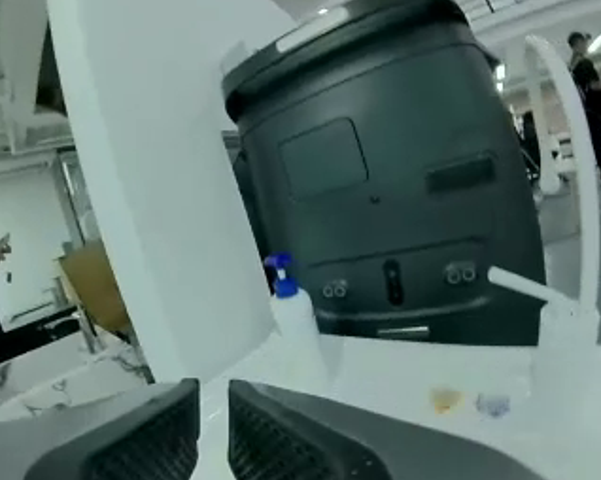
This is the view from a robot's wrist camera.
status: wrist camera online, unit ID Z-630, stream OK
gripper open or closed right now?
It's slightly open, with a narrow gap between the fingers.
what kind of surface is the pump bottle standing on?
a smooth white countertop
Using depth, how far is point column 203, row 114 from point column 25, row 131? [m]
Just about 3.055 m.
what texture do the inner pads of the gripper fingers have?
a dark ridged, grid-like texture
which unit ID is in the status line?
Z-630
Please report the distance between the lens and the blue cap seen at column 286, row 288. [m]
Looks like 0.375 m.
Straight-line distance, point column 301, row 29 to the blue cap seen at column 286, row 288? [m]
Around 0.418 m, point to point.
